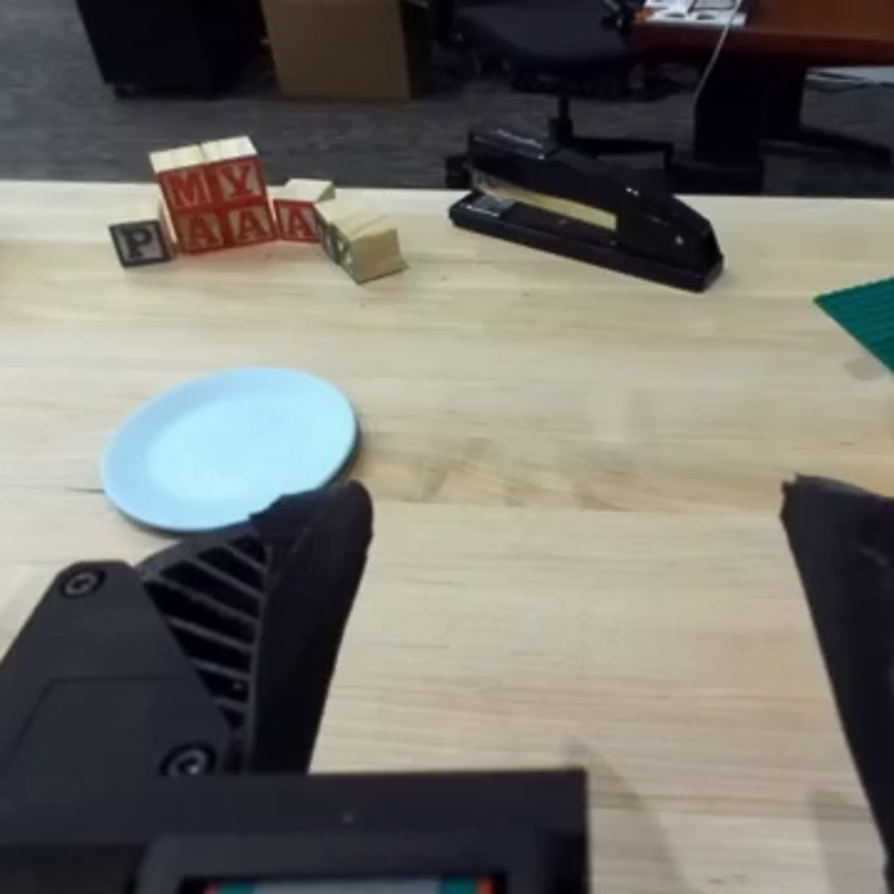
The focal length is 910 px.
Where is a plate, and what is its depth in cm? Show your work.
Location: (239, 438)
Edge pixels: (110, 498), (341, 394)
Size in the image = sqrt((341 - 110)^2 + (498 - 394)^2) = 253 px
True size: about 11.3 cm
Distance from the camera = focal length * true size / size in the image = 910 * 11.3 / 253 = 40.6 cm
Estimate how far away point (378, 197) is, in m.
0.637
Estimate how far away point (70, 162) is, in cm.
274.0
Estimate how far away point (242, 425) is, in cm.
44.1
